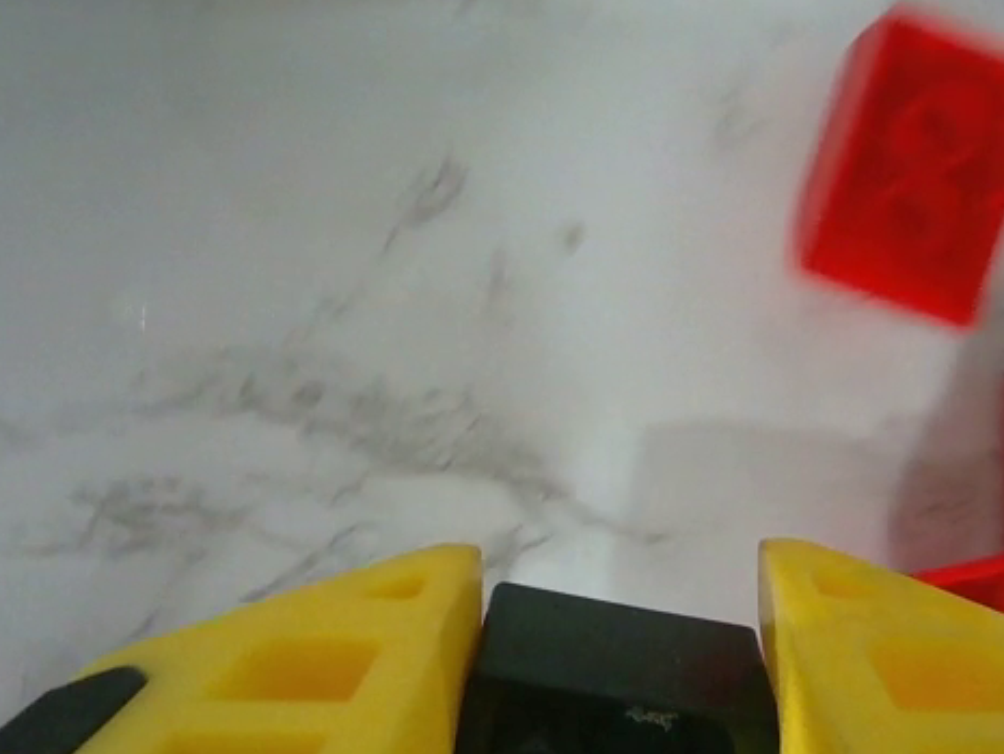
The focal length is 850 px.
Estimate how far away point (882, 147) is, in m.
0.142
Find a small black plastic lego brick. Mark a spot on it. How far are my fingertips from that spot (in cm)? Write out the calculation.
Where the fingertips would meet: pixel (616, 586), depth ≈ 9.5 cm
Small black plastic lego brick: pixel (618, 724), depth ≈ 8.0 cm
Ahead = object depth - fingertip depth = 8.0 - 9.5 = -1.5 cm
Right of the fingertips ≈ 0.0 cm
Down from the fingertips ≈ 0.9 cm
Straight-line distance = √(ahead² + right² + down²) = √((-1.5)² + 0.0² + 0.9²) = 1.7 cm
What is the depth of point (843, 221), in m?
0.140
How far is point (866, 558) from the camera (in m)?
0.167
